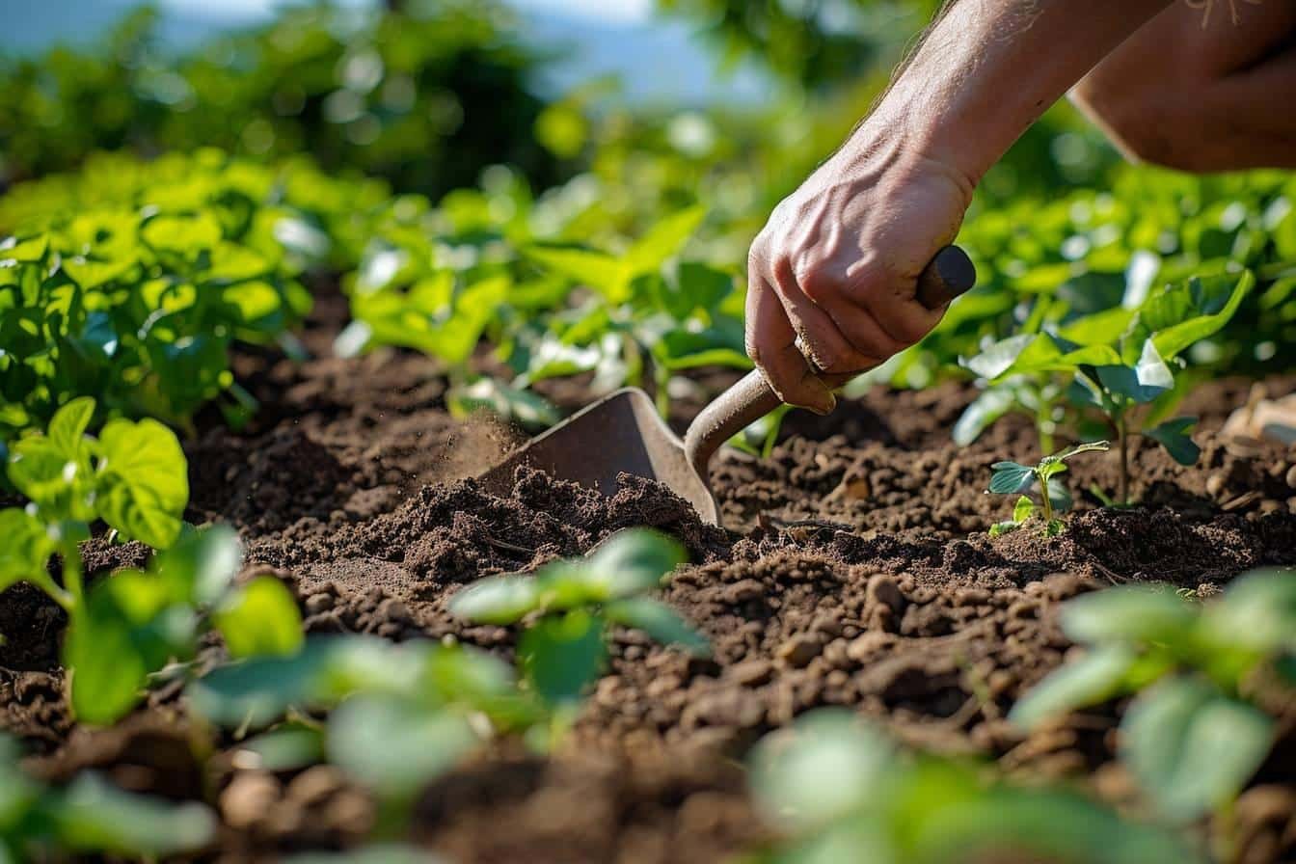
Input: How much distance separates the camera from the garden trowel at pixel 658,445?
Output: ~941 millimetres
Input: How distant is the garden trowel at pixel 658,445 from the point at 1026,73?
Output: ~276 millimetres
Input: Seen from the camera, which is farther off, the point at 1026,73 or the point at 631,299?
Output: the point at 631,299
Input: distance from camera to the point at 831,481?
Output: ~981 millimetres
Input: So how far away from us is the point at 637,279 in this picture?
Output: ~1099 millimetres
